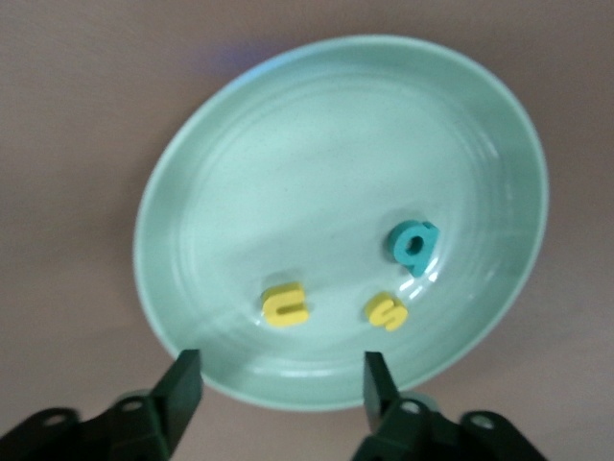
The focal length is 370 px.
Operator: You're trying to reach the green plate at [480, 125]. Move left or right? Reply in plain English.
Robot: The green plate? right.
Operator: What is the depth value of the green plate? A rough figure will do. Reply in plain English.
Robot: I'd estimate 7 inches.
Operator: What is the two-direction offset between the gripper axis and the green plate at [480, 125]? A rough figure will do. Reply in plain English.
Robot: It's 4 inches to the right and 4 inches up.
